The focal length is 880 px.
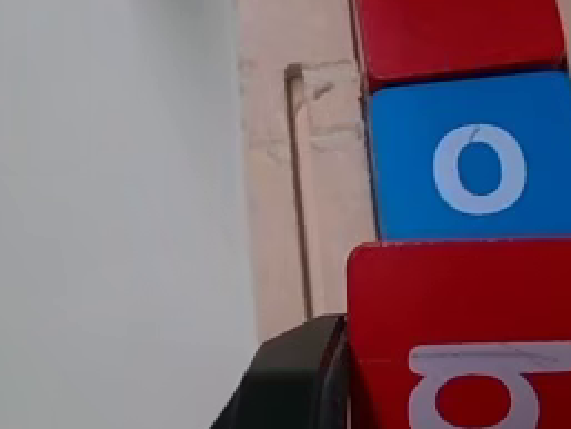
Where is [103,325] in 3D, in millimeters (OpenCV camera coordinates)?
(-28, 17, 141)

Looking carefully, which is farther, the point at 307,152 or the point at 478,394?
the point at 307,152

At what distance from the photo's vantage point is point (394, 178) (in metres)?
0.129

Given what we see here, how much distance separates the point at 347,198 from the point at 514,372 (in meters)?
0.049

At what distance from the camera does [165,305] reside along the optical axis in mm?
140

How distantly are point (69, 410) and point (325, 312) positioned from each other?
0.042 metres

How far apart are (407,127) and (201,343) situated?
46mm

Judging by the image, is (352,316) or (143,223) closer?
(352,316)

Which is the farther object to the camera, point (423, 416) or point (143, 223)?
point (143, 223)

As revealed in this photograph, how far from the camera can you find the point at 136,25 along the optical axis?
0.156m

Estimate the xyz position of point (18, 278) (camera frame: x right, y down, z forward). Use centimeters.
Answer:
(-4.2, 1.0, 14.5)

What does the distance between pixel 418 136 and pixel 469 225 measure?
0.61 inches

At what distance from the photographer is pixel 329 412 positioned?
0.078 metres

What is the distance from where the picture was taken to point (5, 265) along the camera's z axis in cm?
14.6

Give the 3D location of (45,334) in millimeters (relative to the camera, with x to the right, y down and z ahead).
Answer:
(-37, 19, 142)

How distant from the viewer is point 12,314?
5.66 inches

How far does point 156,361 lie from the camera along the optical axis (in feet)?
0.451

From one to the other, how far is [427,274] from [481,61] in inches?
1.99

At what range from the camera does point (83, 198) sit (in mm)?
148

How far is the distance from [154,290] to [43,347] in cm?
1.9

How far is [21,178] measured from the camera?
0.495 ft
